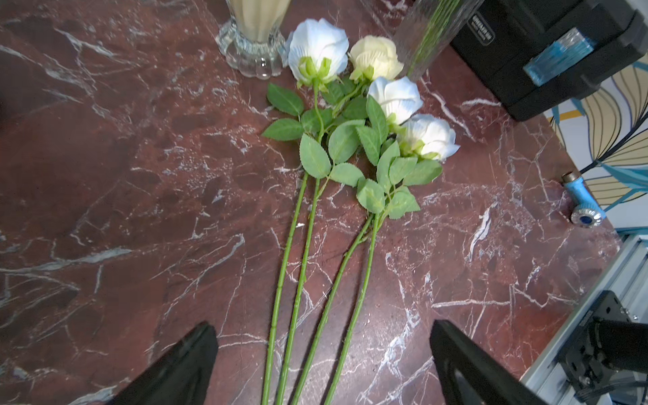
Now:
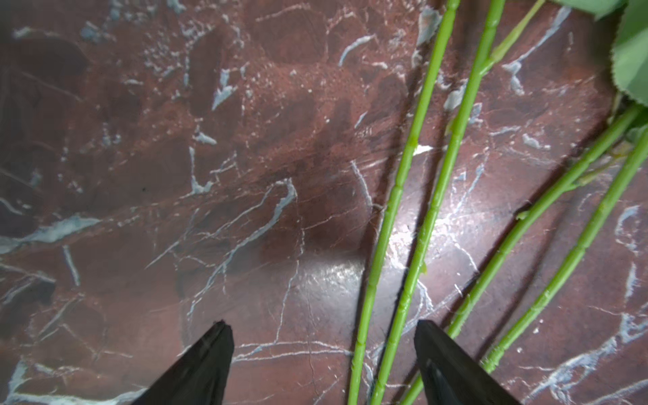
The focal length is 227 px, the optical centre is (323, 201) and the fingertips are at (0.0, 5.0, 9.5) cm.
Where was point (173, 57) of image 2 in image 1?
[199, 183]
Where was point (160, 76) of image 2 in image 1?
[191, 189]
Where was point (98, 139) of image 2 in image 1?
[150, 211]
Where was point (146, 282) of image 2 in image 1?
[144, 291]
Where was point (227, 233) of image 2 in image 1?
[204, 260]
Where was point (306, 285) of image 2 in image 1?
[243, 292]
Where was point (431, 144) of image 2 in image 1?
[304, 223]
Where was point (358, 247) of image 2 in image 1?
[273, 269]
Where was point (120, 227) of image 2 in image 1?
[143, 255]
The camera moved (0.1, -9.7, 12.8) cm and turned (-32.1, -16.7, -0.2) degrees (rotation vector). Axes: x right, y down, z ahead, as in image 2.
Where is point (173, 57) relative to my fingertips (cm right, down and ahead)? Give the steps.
Same point in image 1: (199, 183)
Lens distortion: small
Without the rotation = (199, 183) rotated by (32.1, 16.7, 0.2) degrees = (259, 43)
Shift in x = 259 - 173 = 86 px
Pixels from centre = 259 - 323 = -64 px
Depth = (focal length * move right - pixels from centre * move ahead) / shift = (227 * 0.1 - (-64) * 12.8) / 86 = (22.7 - (-819.2)) / 86 = 841.9 / 86 = 9.8 cm
Right of the camera ≈ -6.5 cm
Down from the camera ≈ -5.8 cm
Offset = (right, down, depth) - fingertips = (-6.5, -5.8, 9.8) - (0.0, 5.0, 9.5) = (-6.5, -10.8, 0.3) cm
Would closing now pinch that exact spot? no
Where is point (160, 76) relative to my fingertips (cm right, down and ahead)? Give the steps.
Same point in image 1: (191, 189)
Lens distortion: small
Without the rotation = (191, 189) rotated by (32.1, 16.7, 0.2) degrees = (253, 52)
Shift in x = 253 - 160 = 93 px
Pixels from centre = 253 - 323 = -70 px
Depth = (focal length * move right - pixels from centre * move ahead) / shift = (227 * 0.1 - (-70) * 12.8) / 93 = (22.7 - (-896)) / 93 = 918.7 / 93 = 9.9 cm
Right of the camera ≈ -7.1 cm
Down from the camera ≈ -5.1 cm
Offset = (right, down, depth) - fingertips = (-7.1, -5.1, 9.9) - (0.0, 5.0, 9.5) = (-7.1, -10.1, 0.4) cm
Would closing now pinch that exact spot? no
